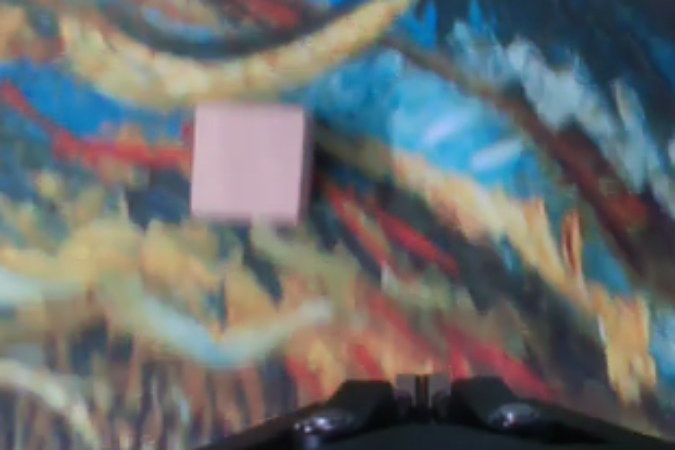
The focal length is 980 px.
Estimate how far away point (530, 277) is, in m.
0.298
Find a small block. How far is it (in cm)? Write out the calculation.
Location: (251, 144)
Edges: (192, 165), (310, 165)
Size in the image = 310 - 192 = 118 px
Real size ≈ 3.2 cm
Depth = focal length × real size / size in the image = 980 × 3.2 / 118 = 26.6 cm
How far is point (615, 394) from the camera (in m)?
0.300
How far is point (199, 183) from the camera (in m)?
0.268
